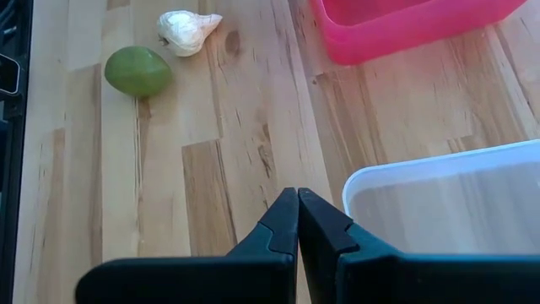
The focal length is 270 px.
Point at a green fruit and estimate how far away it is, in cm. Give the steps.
Pixel: (137, 70)
Endpoints: (124, 93), (152, 50)
Span in the image = √((152 - 124)² + (93 - 50)²) = 51 px
Actual span ≈ 4.8 cm
Distance from the camera = focal length · actual span / span in the image = 270 · 4.8 / 51 = 25.4 cm
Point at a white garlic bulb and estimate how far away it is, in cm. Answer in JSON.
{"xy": [184, 28], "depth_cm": 25.4}
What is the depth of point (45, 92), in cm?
31.0
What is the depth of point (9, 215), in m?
0.279
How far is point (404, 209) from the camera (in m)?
0.224
